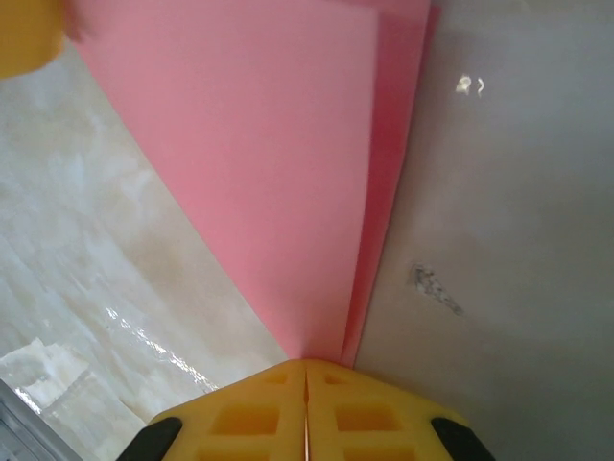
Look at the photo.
Which way is the pink paper sheet at (246, 98) from the gripper, left or right? Use a full sentence.
Answer:
The pink paper sheet at (246, 98) is positioned to the gripper's left.
Tell me whether the hand should shift up or down, as the wrist camera sees it, to point at the pink paper sheet at (246, 98). Use a full sentence.
Answer:
As shown by the wrist cam, the gripper reaches the pink paper sheet at (246, 98) in aim by moving up.
what's the forward distance to the pink paper sheet at (246, 98) from the fingertips along the gripper's axis
(in cm) Use a full sentence.
Answer:
Projected onto the approach axis, the distance from the fingertips to the pink paper sheet at (246, 98) comes to 0.8 cm.
